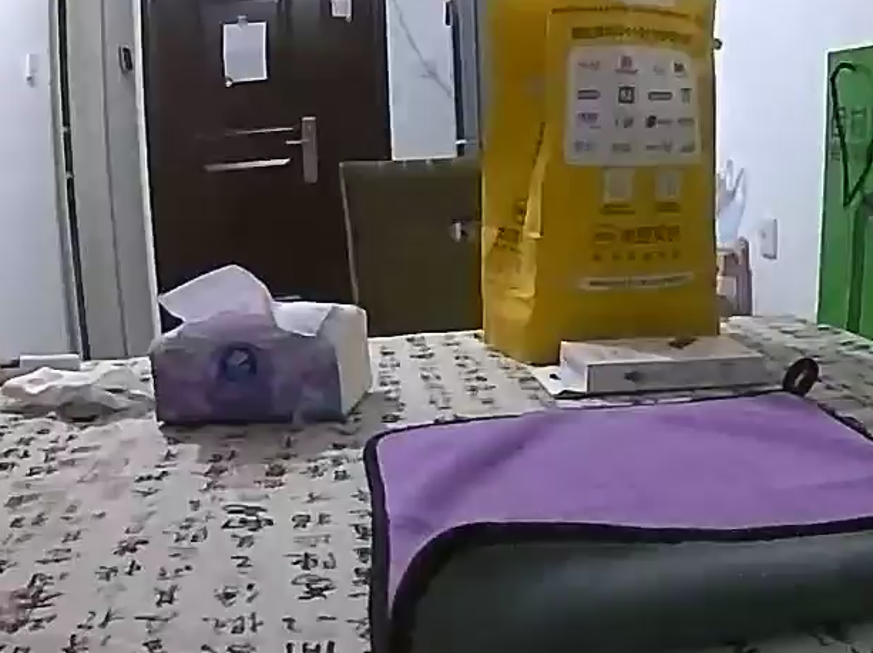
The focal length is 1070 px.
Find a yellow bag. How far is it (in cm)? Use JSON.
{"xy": [603, 68], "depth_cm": 77.6}
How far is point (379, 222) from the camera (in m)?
1.524
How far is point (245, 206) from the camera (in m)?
4.838
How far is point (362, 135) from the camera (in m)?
4.827
